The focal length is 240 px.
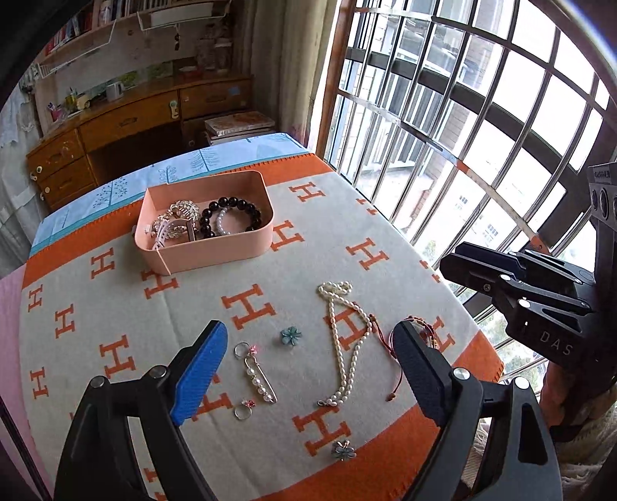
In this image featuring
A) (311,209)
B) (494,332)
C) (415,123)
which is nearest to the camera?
(311,209)

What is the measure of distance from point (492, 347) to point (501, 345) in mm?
503

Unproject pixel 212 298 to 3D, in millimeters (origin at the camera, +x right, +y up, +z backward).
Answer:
(-106, -42, -250)

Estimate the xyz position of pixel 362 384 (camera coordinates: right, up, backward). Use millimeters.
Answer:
(57, -126, -214)

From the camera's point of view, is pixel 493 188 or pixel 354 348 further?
pixel 493 188

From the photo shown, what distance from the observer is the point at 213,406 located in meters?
0.181

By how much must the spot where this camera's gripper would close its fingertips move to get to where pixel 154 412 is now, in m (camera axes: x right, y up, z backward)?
(-0.046, -0.011, 0.082)

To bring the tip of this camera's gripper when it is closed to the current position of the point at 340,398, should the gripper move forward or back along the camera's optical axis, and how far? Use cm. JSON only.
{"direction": "forward", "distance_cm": 7.3}

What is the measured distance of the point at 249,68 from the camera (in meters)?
0.853

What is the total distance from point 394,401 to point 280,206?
0.995 ft

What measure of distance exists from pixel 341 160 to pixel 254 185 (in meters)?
0.732

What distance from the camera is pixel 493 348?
0.246 m

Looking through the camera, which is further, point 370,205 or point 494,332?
point 494,332

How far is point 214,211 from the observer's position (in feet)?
1.060

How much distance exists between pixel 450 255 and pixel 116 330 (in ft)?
1.093

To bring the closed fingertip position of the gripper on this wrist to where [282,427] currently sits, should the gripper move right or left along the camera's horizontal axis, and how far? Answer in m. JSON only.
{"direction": "left", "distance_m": 0.022}

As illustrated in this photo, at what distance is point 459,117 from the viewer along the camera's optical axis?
447 millimetres

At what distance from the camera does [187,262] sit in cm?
25.5

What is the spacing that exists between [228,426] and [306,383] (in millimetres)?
89

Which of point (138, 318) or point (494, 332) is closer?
point (138, 318)

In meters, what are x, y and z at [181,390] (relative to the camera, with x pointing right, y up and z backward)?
(-0.042, -0.044, -0.063)

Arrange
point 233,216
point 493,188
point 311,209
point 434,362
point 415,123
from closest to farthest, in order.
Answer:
point 434,362 → point 233,216 → point 311,209 → point 493,188 → point 415,123

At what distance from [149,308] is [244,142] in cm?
41.0

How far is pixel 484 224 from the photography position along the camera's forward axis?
0.497m

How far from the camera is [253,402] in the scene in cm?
19.1

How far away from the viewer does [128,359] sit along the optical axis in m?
0.187

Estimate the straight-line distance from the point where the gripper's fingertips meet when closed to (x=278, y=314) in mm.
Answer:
126
